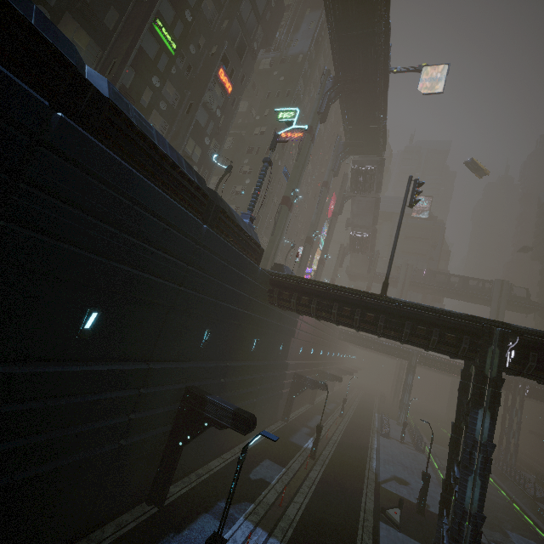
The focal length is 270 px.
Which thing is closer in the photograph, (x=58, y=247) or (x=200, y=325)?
(x=58, y=247)

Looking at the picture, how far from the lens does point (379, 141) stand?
39.1m

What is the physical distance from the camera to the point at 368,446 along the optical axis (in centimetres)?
2830

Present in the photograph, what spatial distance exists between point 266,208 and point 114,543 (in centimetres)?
3557

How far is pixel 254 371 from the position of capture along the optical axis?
1927 cm

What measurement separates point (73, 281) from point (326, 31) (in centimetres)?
5776

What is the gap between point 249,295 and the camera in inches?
661

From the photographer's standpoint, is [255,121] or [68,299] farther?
[255,121]

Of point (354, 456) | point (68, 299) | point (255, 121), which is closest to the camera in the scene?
point (68, 299)

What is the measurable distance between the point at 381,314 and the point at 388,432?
86.7 ft

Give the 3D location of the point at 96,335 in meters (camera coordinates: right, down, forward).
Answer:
(-5.43, 1.96, 8.42)

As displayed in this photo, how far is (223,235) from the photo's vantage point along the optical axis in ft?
44.4

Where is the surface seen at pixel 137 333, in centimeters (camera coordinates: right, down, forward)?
(-485, 222, 979)

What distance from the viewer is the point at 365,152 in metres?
42.1

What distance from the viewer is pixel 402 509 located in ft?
58.7

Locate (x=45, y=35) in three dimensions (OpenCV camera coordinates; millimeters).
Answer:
(-5182, -5416, 6223)

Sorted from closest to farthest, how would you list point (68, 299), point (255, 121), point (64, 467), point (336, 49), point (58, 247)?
point (58, 247), point (68, 299), point (64, 467), point (336, 49), point (255, 121)

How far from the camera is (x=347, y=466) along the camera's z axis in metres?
21.9

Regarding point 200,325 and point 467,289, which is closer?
point 200,325

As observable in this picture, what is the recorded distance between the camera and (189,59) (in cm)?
2273

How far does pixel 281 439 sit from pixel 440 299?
63.8 m

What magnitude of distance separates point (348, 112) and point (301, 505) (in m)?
40.8

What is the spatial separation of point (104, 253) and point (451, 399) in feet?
282
